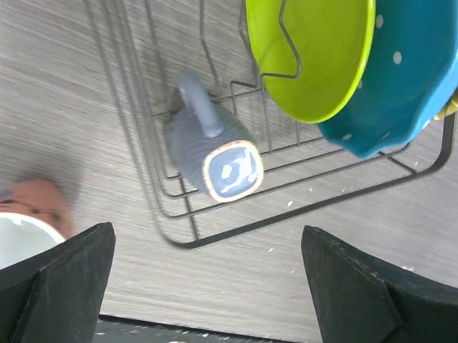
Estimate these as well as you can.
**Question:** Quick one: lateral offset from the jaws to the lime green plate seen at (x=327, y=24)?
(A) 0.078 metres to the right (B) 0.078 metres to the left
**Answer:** A

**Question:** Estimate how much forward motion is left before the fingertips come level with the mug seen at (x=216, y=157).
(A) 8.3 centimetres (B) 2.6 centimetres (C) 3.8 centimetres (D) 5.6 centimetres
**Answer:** A

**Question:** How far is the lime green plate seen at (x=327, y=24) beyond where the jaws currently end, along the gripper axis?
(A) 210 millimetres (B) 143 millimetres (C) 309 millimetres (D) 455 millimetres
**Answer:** B

